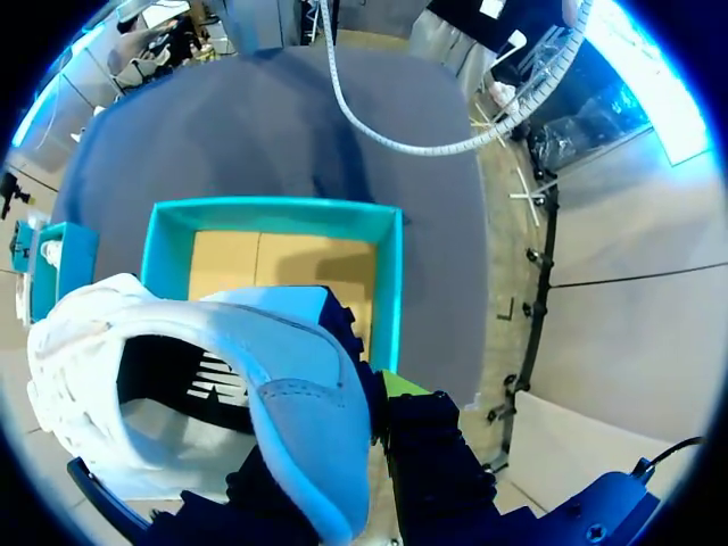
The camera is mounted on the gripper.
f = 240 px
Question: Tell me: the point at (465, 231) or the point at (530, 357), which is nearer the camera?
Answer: The point at (465, 231), I think.

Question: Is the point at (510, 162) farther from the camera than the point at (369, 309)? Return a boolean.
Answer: True

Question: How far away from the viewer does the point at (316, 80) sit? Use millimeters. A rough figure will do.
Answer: Approximately 458 mm.

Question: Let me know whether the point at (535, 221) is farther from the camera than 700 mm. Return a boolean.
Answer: True

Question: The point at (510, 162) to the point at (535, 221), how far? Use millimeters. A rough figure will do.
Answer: About 493 mm, straight-line.

